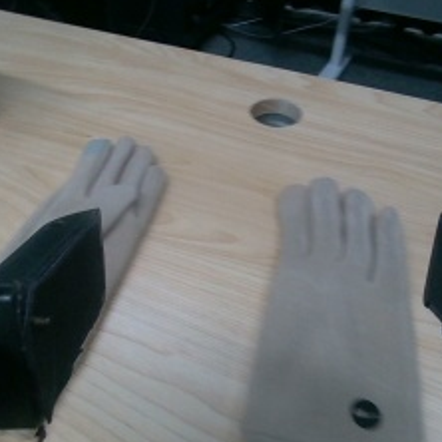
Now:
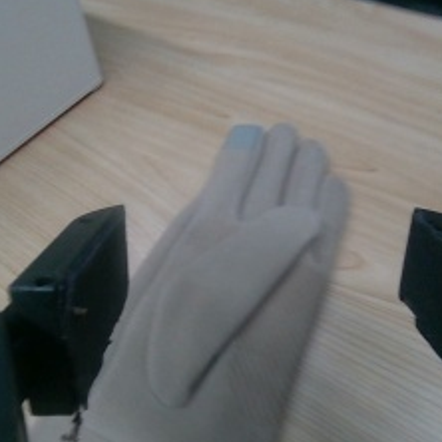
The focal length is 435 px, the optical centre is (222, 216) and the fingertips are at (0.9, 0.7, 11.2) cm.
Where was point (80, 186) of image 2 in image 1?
out of view
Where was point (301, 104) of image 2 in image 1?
[142, 123]
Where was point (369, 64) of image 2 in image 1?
[196, 95]
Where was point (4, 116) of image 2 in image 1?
out of view
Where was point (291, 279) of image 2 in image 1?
[117, 229]
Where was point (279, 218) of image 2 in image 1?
[111, 192]
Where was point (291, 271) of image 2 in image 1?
[117, 224]
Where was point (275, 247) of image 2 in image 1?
[107, 210]
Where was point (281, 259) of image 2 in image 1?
[110, 217]
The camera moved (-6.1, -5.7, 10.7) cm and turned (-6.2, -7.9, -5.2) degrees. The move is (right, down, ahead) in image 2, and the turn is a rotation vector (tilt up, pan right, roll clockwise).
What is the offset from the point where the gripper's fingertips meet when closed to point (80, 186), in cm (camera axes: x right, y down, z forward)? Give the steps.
Same point in image 1: out of view, so can't triangulate
Estimated depth ≈ 25.2 cm
Right of the camera = (x - centre x) × depth / focal length = (80 - 222) × 25.2 / 435 = -8.2 cm
Down from the camera = (y - centre y) × depth / focal length = (186 - 216) × 25.2 / 435 = -1.7 cm
From the fingertips = (right, down, depth) - fingertips = (-8.2, -1.7, 25.2) - (0.9, 0.7, 11.2) = (-9.1, -2.4, 14.0) cm
Between the fingers? no
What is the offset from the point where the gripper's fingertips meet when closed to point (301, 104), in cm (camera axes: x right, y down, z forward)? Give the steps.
Same point in image 1: (142, 123)
Lens distortion: small
Without the rotation = (142, 123) rotated by (6.2, 7.9, 5.2) degrees = (212, 70)
Disparity in x = 212 - 301 = -89 px
Pixels from centre = 212 - 222 = -10 px
Depth = (focal length × move right - pixels from centre × move ahead) / disparity = (435 × (-6.1) - (-10) × 10.7) / (-89) = (-2653.5 - (-107)) / (-89) = -2546.5 / (-89) = 28.6 cm
Right of the camera = (x - centre x) × depth / focal length = (301 - 222) × 28.6 / 435 = 5.2 cm
Down from the camera = (y - centre y) × depth / focal length = (104 - 216) × 28.6 / 435 = -7.4 cm
From the fingertips = (right, down, depth) - fingertips = (5.2, -7.4, 28.6) - (0.9, 0.7, 11.2) = (4.3, -8.1, 17.4) cm
Between the fingers? no
